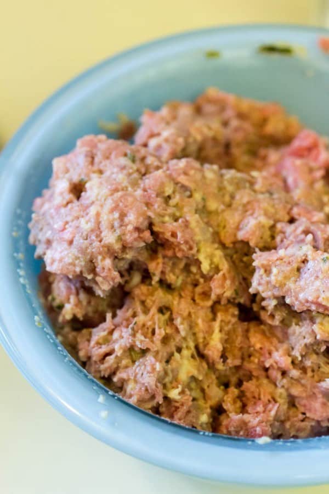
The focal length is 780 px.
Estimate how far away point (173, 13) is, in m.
0.45
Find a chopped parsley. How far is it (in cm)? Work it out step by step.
Location: (276, 49)
Endpoints: (258, 48), (294, 50)
Size in the image = √((294 − 258)² + (50 − 48)²) = 36 px
Actual size ≈ 1.9 cm
Depth = focal length × actual size / size in the image = 780 × 1.9 / 36 = 41.2 cm
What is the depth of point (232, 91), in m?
0.42
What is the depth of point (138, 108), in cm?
40.1
